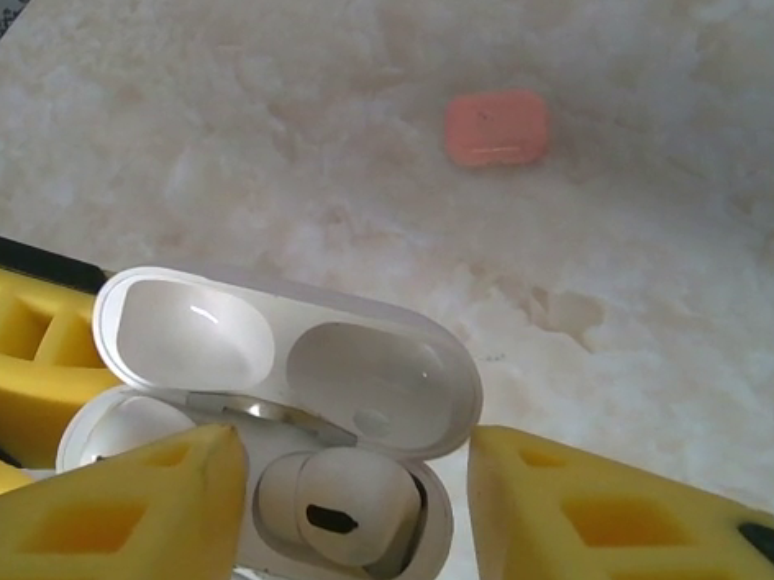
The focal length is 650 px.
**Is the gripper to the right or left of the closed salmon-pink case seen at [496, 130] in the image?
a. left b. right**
a

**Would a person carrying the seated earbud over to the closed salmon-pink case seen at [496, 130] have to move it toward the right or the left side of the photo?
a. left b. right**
b

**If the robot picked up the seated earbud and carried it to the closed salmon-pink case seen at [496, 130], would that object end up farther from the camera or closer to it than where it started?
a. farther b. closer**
a

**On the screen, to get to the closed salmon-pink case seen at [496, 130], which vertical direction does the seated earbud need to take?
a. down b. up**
b

